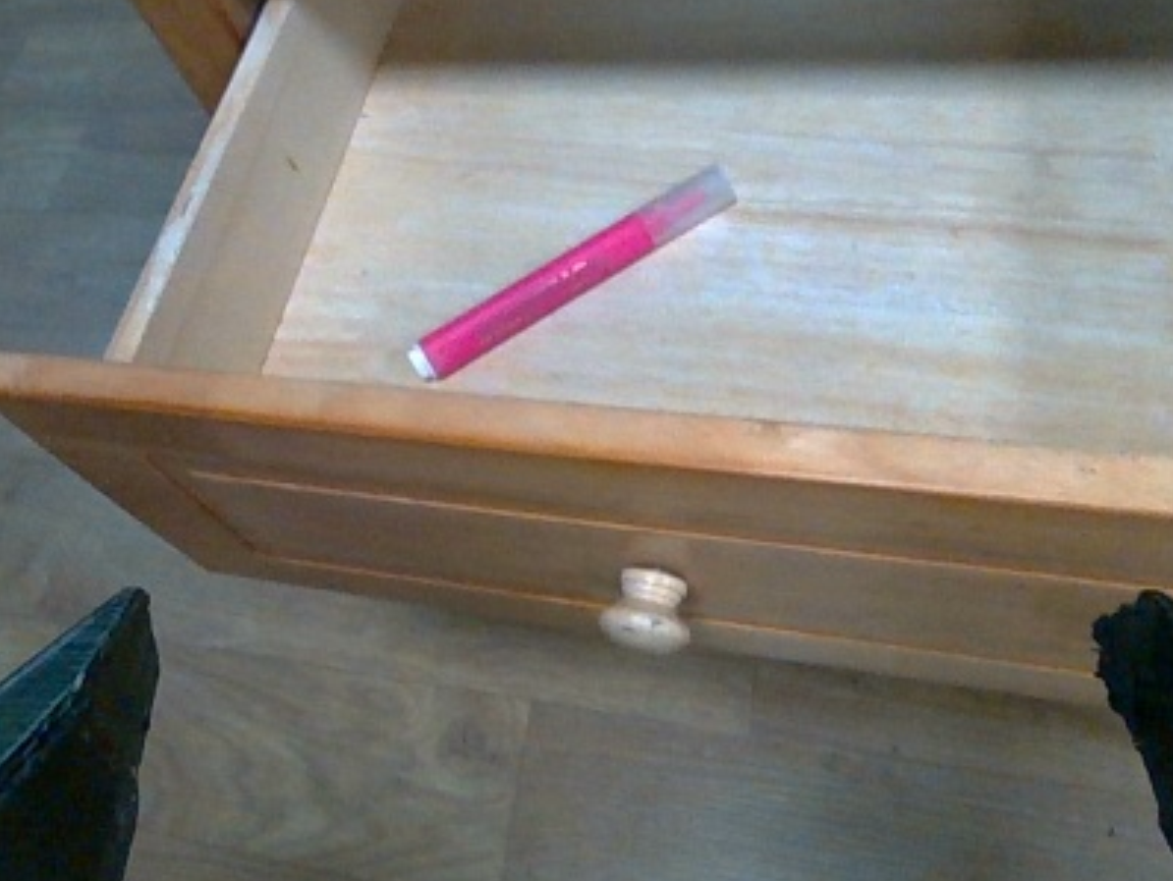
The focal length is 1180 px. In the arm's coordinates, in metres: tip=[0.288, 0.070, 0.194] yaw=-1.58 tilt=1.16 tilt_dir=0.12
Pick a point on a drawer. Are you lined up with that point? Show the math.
Drawer: pixel (753, 464)
Where the gripper would land if lowered straight down: below the image
Offset right in the image ≈ 0.007 m
Offset up in the image ≈ 0.089 m
Image right, in the arm's axes = (cos(yaw), sin(yaw)) = (cos(-1.58), sin(-1.58)) = (-0.009, -1.000)
Image up, in the arm's axes = (-sin(yaw), cos(yaw)) = (1.000, -0.009)
Move = offset right × image right + offset up × image up = 0.007 × (-0.009, -1.000) + 0.089 × (1.000, -0.009) = (0.089, -0.008) m
New position = tip + move = (0.288, 0.070) + (0.089, -0.008) = (0.377, 0.062) m
Distance to move = √(0.089² + (-0.008)²) = 0.089 m
Lined up (within 0.02 m)? 0.089 ≥ 0.02, so no
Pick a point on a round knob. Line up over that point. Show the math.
Round knob: pixel (649, 608)
Where the gripper would land if lowered straight down: below the image
Offset right in the image ≈ -0.027 m
Offset up in the image ≈ 0.087 m
Image right, in the arm's axes = (cos(yaw), sin(yaw)) = (cos(-1.58), sin(-1.58)) = (-0.009, -1.000)
Image up, in the arm's axes = (-sin(yaw), cos(yaw)) = (1.000, -0.009)
Move = offset right × image right + offset up × image up = -0.027 × (-0.009, -1.000) + 0.087 × (1.000, -0.009) = (0.087, 0.026) m
New position = tip + move = (0.288, 0.070) + (0.087, 0.026) = (0.375, 0.096) m
Distance to move = √(0.087² + 0.026²) = 0.091 m
Lined up before moving (within 0.02 m)? 0.091 ≥ 0.02, so no
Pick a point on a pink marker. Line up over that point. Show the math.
Pink marker: pixel (567, 272)
Where the gripper would land if lowered straight down: below the image
Offset right in the image ≈ -0.051 m
Offset up in the image ≈ 0.220 m
Image right, in the arm's axes = (cos(yaw), sin(yaw)) = (cos(-1.58), sin(-1.58)) = (-0.009, -1.000)
Image up, in the arm's axes = (-sin(yaw), cos(yaw)) = (1.000, -0.009)
Move = offset right × image right + offset up × image up = -0.051 × (-0.009, -1.000) + 0.220 × (1.000, -0.009) = (0.220, 0.049) m
New position = tip + move = (0.288, 0.070) + (0.220, 0.049) = (0.508, 0.119) m
Distance to move = √(0.220² + 0.049²) = 0.225 m
Lined up before moving (within 0.02 m)? 0.225 ≥ 0.02, so no
